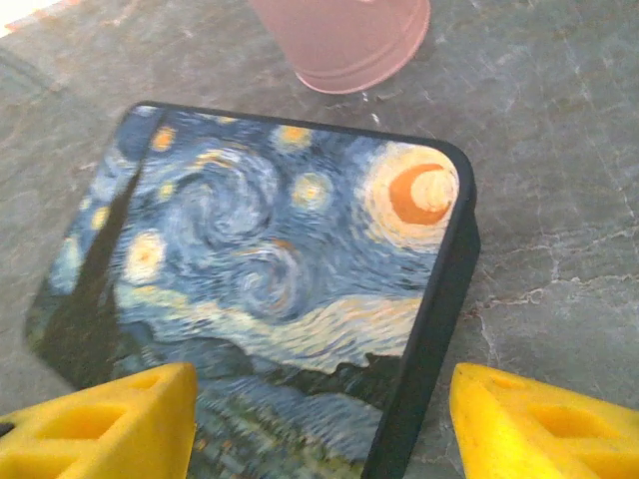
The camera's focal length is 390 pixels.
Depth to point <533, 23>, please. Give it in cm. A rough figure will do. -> It's roughly 20 centimetres from the lens.
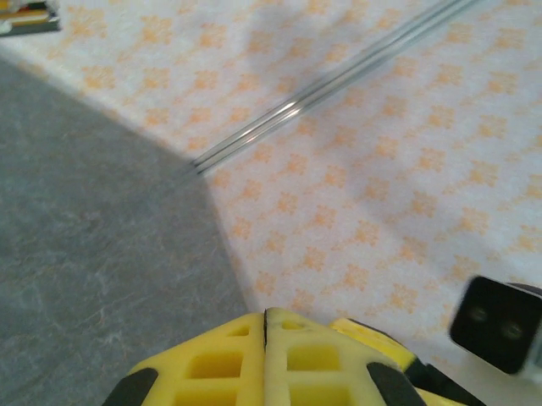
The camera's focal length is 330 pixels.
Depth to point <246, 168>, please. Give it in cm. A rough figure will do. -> It's roughly 83 centimetres from the lens.
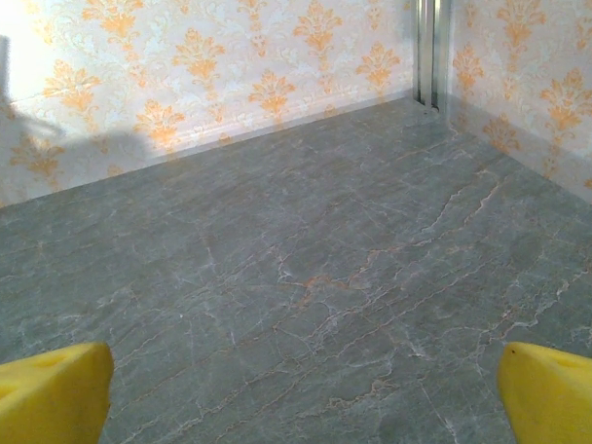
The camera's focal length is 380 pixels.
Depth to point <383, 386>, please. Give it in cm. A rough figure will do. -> It's roughly 19 centimetres from the lens.
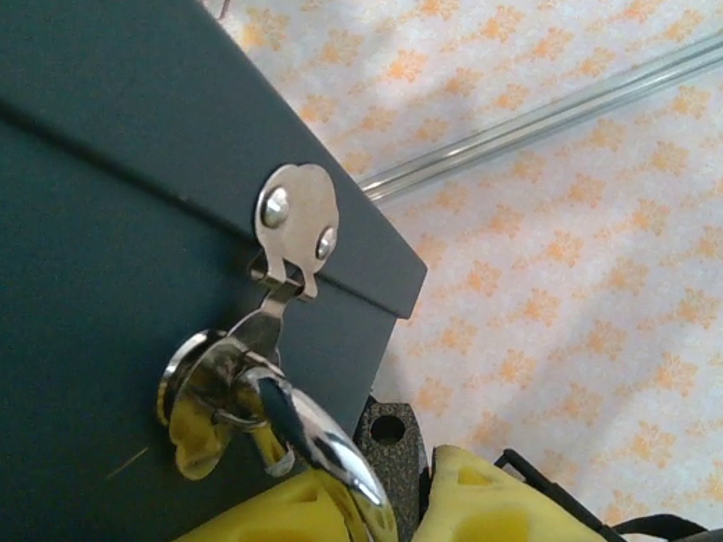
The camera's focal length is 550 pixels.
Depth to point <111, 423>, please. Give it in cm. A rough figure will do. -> It's roughly 6 centimetres from the lens.
